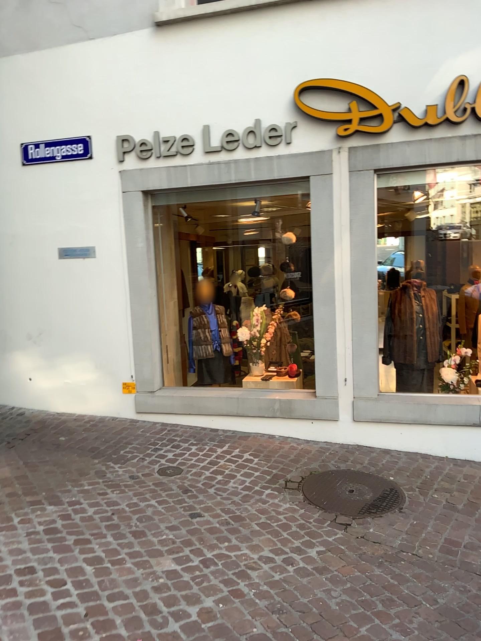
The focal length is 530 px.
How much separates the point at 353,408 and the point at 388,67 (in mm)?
2785

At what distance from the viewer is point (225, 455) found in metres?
4.34

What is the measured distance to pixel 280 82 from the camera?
4441 millimetres

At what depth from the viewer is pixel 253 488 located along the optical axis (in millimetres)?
3734

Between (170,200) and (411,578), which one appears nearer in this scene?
(411,578)

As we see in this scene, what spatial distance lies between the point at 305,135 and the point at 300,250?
3.40 ft

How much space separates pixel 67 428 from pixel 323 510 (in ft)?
8.39

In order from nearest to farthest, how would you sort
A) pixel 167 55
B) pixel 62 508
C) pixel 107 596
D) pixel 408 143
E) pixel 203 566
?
pixel 107 596 < pixel 203 566 < pixel 62 508 < pixel 408 143 < pixel 167 55

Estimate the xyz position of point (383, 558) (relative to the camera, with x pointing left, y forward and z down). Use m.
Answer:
(-0.77, 2.89, 1.30)

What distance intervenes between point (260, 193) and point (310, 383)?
1.79 m

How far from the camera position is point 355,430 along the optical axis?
460 cm

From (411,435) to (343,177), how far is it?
2.22 meters

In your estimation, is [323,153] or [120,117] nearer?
[323,153]

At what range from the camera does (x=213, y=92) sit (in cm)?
461

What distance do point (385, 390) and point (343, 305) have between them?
3.03 feet

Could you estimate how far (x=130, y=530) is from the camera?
3002mm

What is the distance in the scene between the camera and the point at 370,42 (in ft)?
13.9

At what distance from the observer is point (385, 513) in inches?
135

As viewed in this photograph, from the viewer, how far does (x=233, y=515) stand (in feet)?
10.8

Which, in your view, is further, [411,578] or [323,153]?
[323,153]

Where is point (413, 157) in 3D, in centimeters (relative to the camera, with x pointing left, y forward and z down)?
(-137, 425, -128)

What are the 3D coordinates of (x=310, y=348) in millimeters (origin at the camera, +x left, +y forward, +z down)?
(-637, 4910, 271)

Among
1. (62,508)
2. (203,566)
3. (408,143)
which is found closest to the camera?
(203,566)
